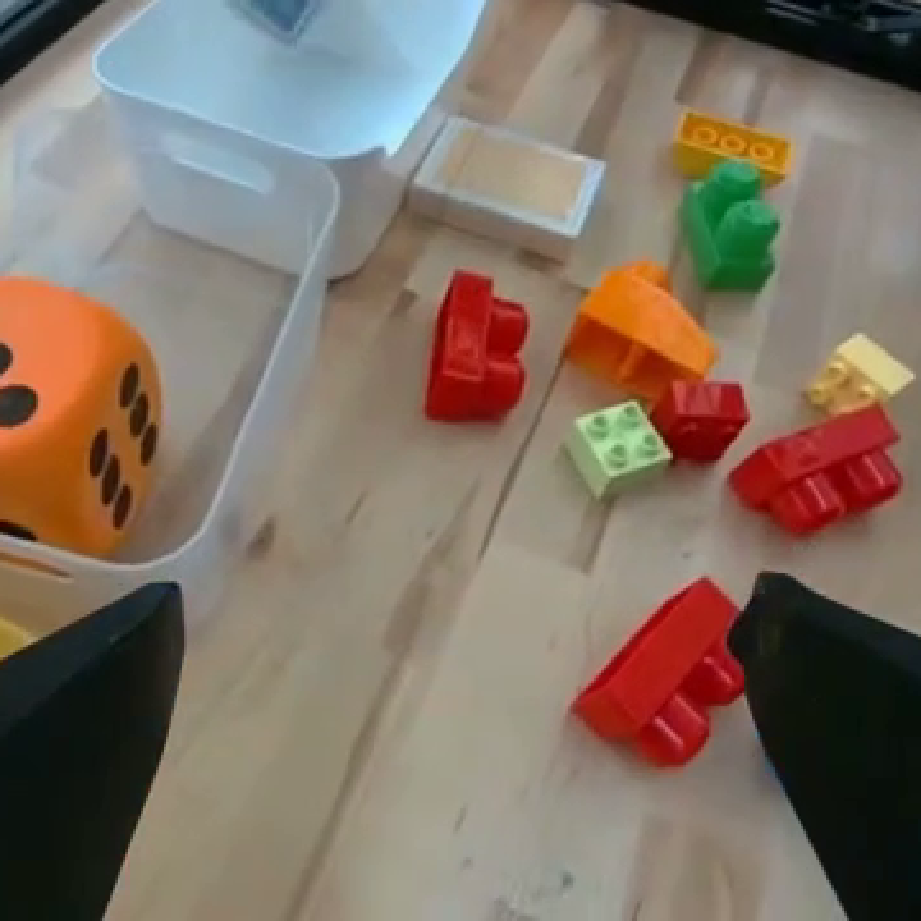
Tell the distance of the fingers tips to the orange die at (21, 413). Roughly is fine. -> 8 in
